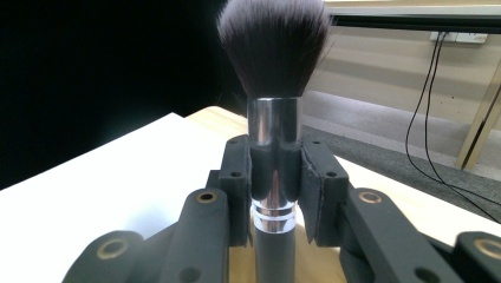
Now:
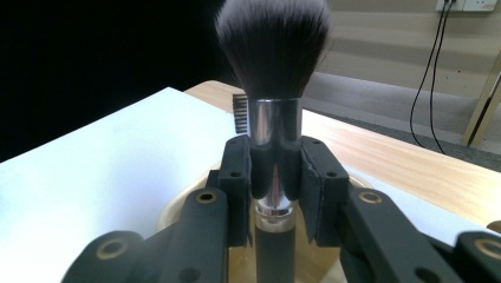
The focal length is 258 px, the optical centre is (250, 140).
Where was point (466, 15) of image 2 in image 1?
[459, 45]
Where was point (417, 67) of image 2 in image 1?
[413, 91]
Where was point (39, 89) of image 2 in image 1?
[43, 105]
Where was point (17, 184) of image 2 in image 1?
[21, 210]
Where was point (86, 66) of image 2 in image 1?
[91, 84]
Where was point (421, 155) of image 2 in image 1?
[414, 195]
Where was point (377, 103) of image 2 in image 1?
[374, 123]
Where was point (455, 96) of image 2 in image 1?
[449, 120]
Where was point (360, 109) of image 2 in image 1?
[357, 128]
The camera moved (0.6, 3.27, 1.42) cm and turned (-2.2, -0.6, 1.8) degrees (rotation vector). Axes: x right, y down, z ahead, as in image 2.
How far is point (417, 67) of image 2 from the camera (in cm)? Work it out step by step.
In image 1: (413, 91)
Lens distortion: small
With the camera's turn undone = (413, 91) rotated by (2.2, 0.6, -1.8) degrees = (416, 75)
Parallax in y = 75 - 67 = 8 px, too small to triangulate
Depth ≈ 113.0 cm
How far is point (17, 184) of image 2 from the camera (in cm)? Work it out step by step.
In image 1: (21, 210)
Lens distortion: small
With the camera's turn undone = (21, 210) rotated by (2.2, 0.6, -1.8) degrees = (30, 206)
Parallax in y = 206 - 184 = 22 px
Pixels from centre = 206 - 140 = 66 px
Depth = (focal length × move down - pixels from centre × move ahead) / parallax = (258 × 3.27 - 66 × 1.42) / 22 = (843.66 - 93.72) / 22 = 749.94 / 22 = 34.1 cm
